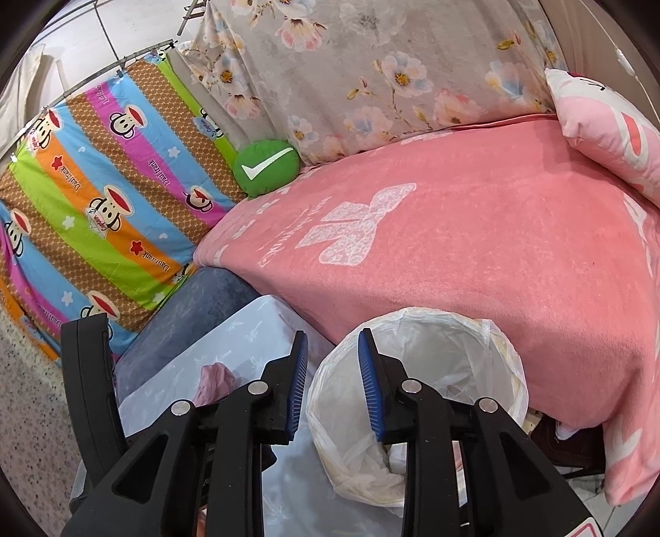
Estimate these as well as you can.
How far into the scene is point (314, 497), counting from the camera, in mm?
roughly 205 millimeters
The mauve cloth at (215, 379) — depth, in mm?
roughly 328 millimeters
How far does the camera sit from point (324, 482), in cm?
roughly 21.6 centimeters
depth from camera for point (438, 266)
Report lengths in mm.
roughly 330 millimeters
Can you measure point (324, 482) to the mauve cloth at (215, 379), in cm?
roughly 21.3 centimeters
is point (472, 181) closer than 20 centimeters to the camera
no
